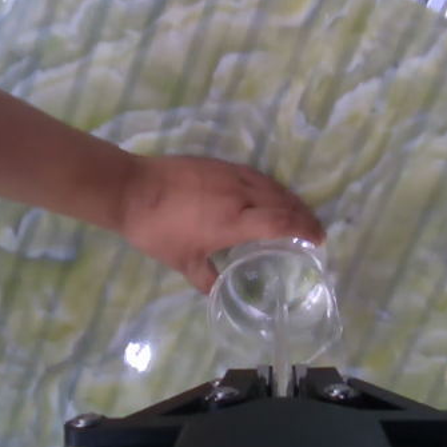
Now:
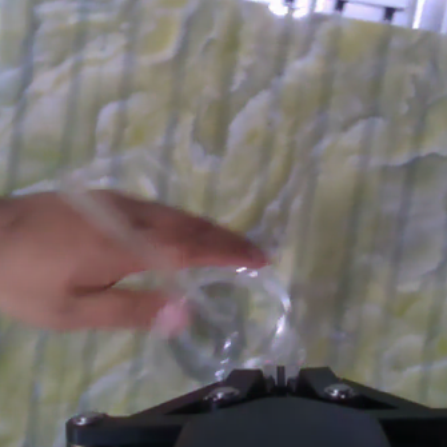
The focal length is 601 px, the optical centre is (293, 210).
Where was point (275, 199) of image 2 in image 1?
[359, 180]
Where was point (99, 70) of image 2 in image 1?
[229, 18]
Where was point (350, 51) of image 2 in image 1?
out of view
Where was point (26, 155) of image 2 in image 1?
[143, 82]
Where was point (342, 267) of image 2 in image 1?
[400, 255]
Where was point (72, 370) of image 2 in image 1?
[139, 283]
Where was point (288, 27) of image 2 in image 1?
[416, 23]
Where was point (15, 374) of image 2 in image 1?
[87, 273]
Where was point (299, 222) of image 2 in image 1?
[374, 206]
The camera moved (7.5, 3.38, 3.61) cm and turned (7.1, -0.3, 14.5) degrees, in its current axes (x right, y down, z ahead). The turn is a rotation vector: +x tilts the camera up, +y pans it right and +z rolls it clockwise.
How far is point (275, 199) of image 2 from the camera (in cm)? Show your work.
In image 1: (359, 180)
Lens distortion: small
Without the rotation = (359, 180) rotated by (-7.1, 0.3, -14.5) degrees = (362, 238)
Parallax in x = 362 - 275 = 87 px
Pixels from centre = 362 - 293 = 69 px
Depth = (focal length × move right - pixels from centre × move ahead) / parallax = (601 × 7.5 - 69 × 3.61) / 87 = (4507.5 - 249.09) / 87 = 4258.41 / 87 = 48.9 cm
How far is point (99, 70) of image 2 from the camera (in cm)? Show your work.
In image 1: (229, 18)
Lens distortion: small
Without the rotation = (229, 18) rotated by (-7.1, 0.3, -14.5) degrees = (199, 117)
Parallax in x = 199 - 99 = 100 px
Pixels from centre = 199 - 293 = -94 px
Depth = (focal length × move right - pixels from centre × move ahead) / parallax = (601 × 7.5 - (-94) × 3.61) / 100 = (4507.5 - (-339.34)) / 100 = 4846.84 / 100 = 48.5 cm
